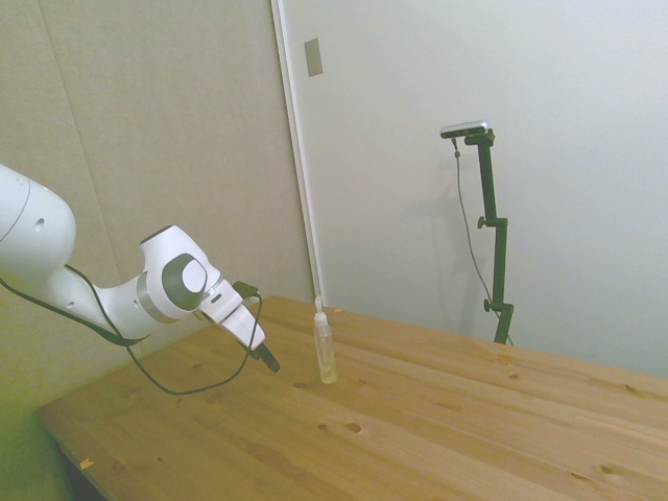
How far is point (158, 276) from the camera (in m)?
0.631
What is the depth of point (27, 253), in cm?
45.6
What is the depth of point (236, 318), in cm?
72.0
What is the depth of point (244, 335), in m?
0.723
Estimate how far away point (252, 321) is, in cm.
73.1
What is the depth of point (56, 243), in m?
0.478
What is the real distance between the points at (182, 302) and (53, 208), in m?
0.224
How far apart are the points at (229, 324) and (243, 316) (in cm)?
2.8
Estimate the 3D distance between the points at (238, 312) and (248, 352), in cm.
19.0
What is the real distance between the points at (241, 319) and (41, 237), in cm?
33.9
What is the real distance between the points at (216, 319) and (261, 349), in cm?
12.4
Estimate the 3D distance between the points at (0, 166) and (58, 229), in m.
0.085
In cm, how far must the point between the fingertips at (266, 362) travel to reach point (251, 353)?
4.5
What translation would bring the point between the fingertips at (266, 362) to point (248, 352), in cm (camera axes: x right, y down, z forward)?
-4.1, -1.7, 1.8
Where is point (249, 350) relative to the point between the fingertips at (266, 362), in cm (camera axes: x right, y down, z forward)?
-3.9, -2.2, 1.9
